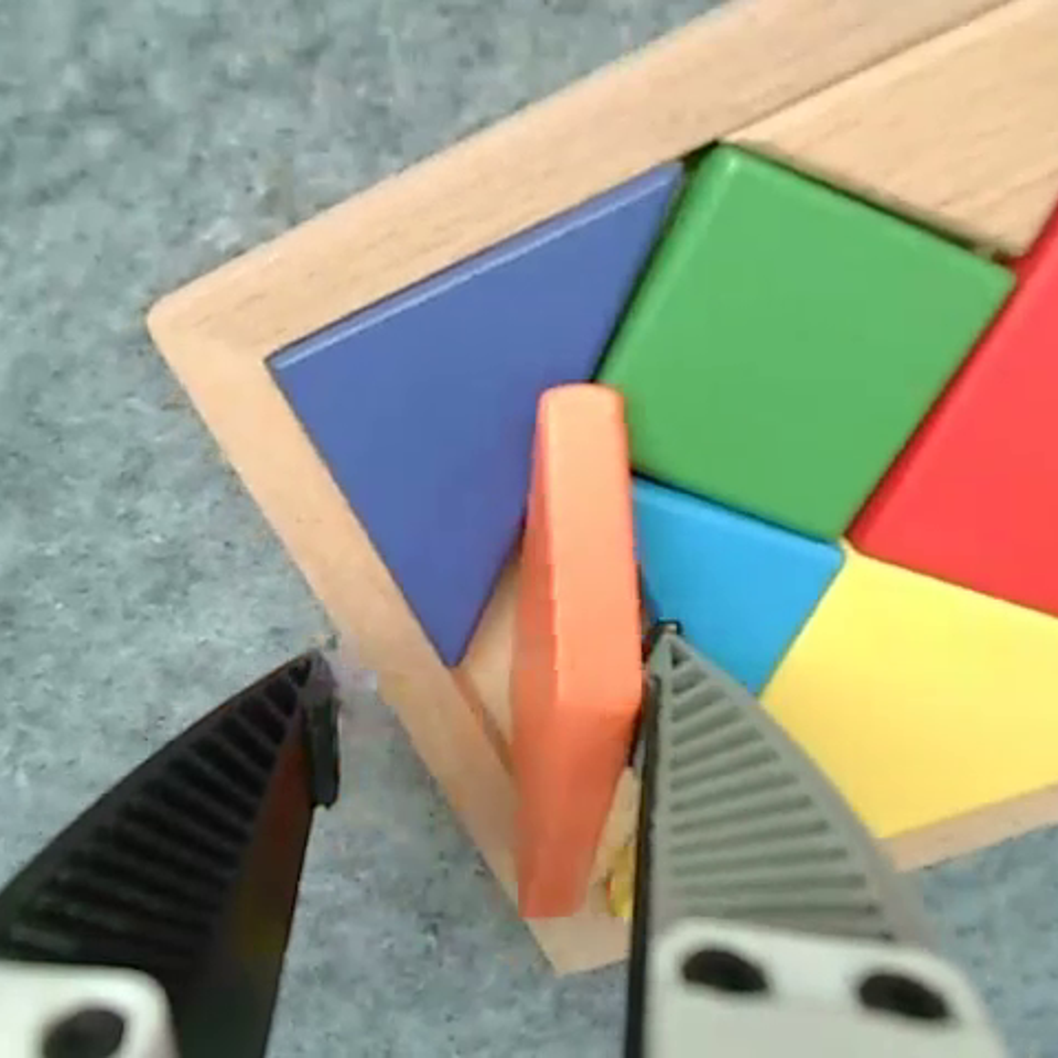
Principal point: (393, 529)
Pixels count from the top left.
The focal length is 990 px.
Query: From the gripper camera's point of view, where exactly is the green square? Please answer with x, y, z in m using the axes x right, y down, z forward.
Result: (0.044, -0.022, 0.107)
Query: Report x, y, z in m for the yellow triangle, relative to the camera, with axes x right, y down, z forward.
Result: (0.073, 0.022, 0.132)
